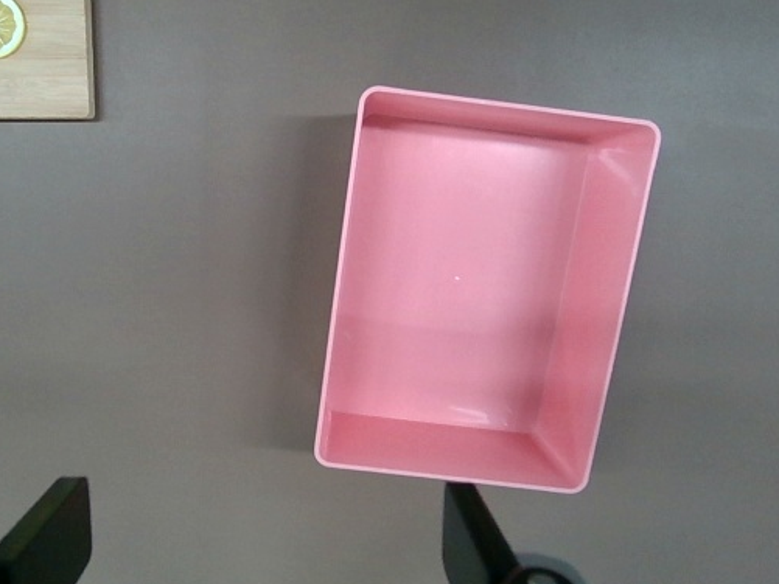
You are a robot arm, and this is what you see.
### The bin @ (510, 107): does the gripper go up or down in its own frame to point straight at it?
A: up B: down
A

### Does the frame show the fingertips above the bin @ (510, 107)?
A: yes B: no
B

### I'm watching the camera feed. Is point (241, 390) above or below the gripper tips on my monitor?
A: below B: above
B

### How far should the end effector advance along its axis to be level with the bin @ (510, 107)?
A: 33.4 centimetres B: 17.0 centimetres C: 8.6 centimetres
A

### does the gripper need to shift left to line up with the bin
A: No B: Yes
A

